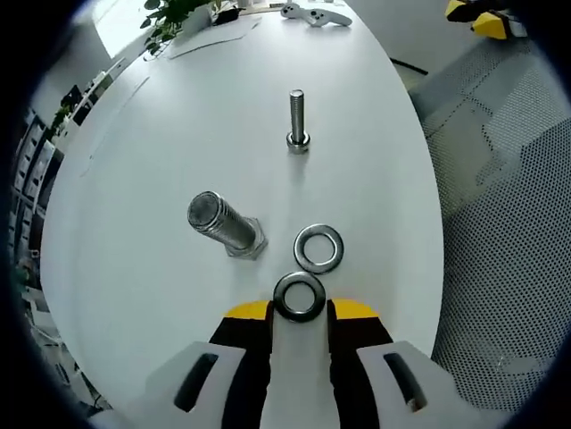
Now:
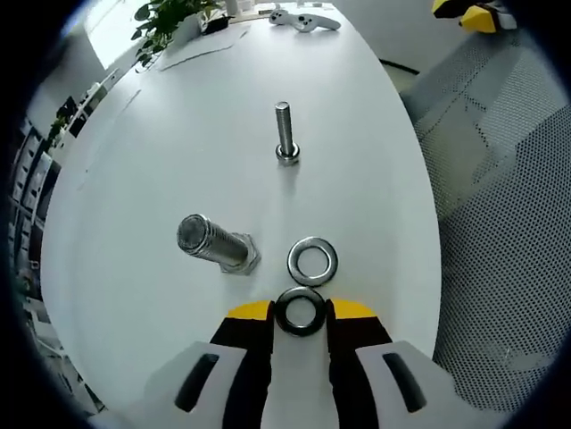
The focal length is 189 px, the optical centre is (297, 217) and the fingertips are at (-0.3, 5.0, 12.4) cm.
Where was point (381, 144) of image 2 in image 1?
[389, 138]
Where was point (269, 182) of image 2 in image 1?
[278, 170]
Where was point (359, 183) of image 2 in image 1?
[367, 175]
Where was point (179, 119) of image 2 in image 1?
[188, 106]
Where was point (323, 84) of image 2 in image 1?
[333, 77]
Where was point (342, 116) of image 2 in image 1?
[351, 109]
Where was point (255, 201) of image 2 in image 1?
[264, 187]
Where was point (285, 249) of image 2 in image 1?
[291, 236]
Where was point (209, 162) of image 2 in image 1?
[218, 148]
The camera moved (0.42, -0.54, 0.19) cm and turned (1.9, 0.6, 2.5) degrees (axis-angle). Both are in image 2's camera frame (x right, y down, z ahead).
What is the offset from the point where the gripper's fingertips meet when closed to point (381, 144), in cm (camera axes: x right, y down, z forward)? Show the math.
Match in image 1: (389, 138)
Lens distortion: too large to triangulate
Estimated depth ≈ 16.7 cm
Right of the camera ≈ 8.4 cm
Down from the camera ≈ -7.4 cm
From the fingertips = (right, down, depth) - fingertips = (8.4, -7.4, 16.7) - (-0.3, 5.0, 12.4) = (8.7, -12.4, 4.3) cm
Between the fingers? no
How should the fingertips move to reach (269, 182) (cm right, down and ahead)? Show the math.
Match in image 1: (278, 170)
Lens distortion: small
With the camera's turn undone = (278, 170) rotated by (-1.9, -0.6, -2.5) degrees = (274, 177)
Parallax in x = 274 - 269 = 5 px, too small to triangulate
Estimated depth ≈ 15.6 cm
Right of the camera = (x - centre x) × depth / focal length = (269 - 297) × 15.6 / 189 = -2.3 cm
Down from the camera = (y - centre y) × depth / focal length = (182 - 217) × 15.6 / 189 = -2.9 cm
From the fingertips = (right, down, depth) - fingertips = (-2.3, -2.9, 15.6) - (-0.3, 5.0, 12.4) = (-2.0, -7.9, 3.2) cm
Between the fingers? no
